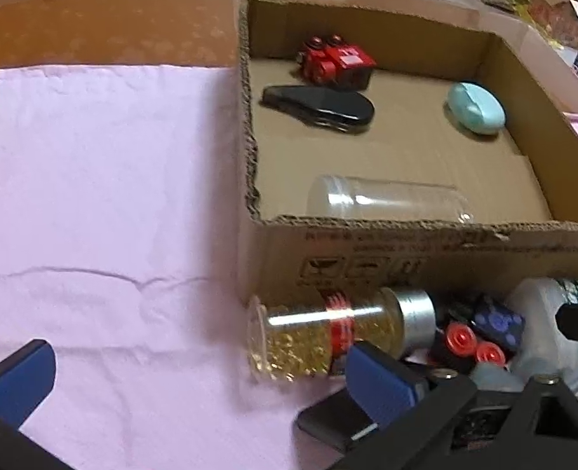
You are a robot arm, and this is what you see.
- Compared with point (0,142), is point (166,452) farther from the camera? Yes or no?
= No.
- Compared with point (163,458), is point (63,34) farther from the camera? Yes or no?
= Yes.
- Compared with point (320,25), is point (280,317) farther from the camera? Yes or no?
= No.
- distance from camera to the cardboard box located at (429,252) (cm)? Number only.
= 23.3
- depth of point (134,420)
(in cm) Number only.
= 21.1
- Distance from the cardboard box located at (429,252) to point (134,420) (cm)? Number only.
= 16.8
